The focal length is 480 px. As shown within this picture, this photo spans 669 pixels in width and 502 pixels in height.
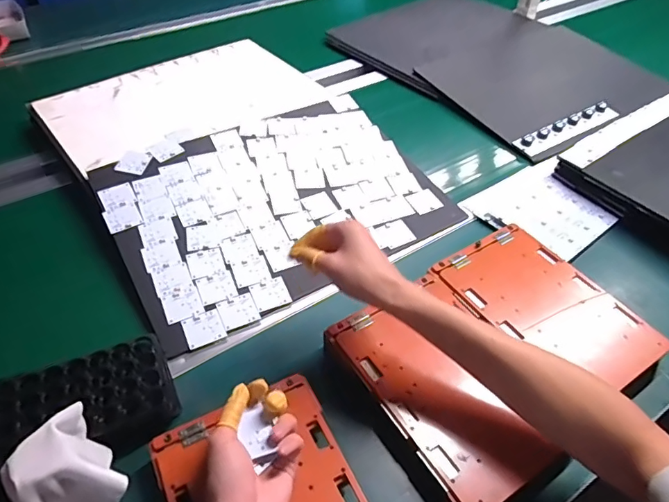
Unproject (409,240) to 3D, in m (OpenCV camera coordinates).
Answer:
(0.112, -0.015, 0.718)

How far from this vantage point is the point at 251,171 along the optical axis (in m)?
0.78

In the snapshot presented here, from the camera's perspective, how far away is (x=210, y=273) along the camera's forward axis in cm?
65.6

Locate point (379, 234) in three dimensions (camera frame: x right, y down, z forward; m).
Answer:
(0.066, -0.024, 0.712)

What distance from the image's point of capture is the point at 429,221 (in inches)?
29.50

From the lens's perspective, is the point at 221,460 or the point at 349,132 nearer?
the point at 221,460

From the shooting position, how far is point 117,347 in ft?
1.77

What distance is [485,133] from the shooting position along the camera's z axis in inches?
37.10

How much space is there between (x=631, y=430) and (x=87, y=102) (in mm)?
954

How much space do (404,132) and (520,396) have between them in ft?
2.39

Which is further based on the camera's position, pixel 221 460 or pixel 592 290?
pixel 592 290

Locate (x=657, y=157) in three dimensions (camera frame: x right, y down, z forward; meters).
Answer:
(0.551, -0.160, 0.821)

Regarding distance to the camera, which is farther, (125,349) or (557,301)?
(557,301)

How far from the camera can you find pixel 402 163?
813 millimetres

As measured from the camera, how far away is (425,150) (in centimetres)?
104.9

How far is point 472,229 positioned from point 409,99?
38.7 cm

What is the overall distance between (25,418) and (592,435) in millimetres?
532

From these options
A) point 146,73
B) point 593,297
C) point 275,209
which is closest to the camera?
point 593,297

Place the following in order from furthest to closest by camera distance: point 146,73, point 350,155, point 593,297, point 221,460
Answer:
point 146,73 > point 350,155 > point 593,297 > point 221,460

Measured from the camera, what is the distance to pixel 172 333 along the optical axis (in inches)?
23.44

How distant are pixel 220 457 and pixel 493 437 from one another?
266 mm

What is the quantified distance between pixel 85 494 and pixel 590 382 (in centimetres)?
44.6

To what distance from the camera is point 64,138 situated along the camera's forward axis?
2.688 feet
